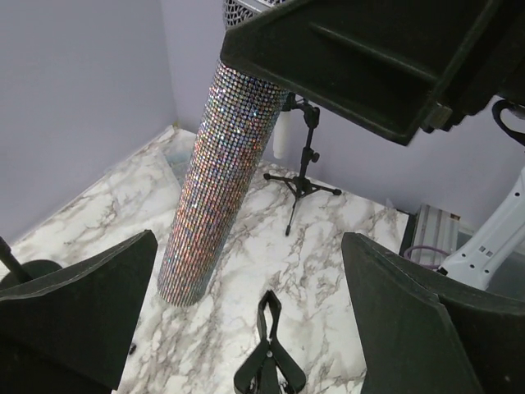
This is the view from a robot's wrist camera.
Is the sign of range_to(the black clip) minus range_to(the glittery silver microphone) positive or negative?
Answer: positive
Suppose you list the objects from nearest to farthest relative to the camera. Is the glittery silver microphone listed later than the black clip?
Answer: no
